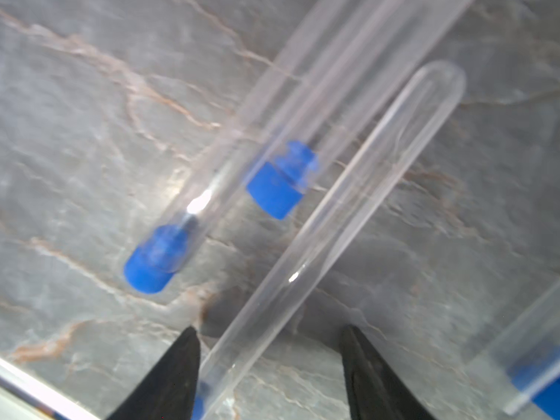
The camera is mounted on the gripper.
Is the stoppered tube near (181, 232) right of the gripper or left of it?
left
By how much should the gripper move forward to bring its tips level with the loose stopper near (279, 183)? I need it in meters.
0.010
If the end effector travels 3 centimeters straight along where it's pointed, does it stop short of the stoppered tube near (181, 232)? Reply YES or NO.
NO
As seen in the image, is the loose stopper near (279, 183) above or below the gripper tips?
above
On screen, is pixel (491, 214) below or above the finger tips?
above
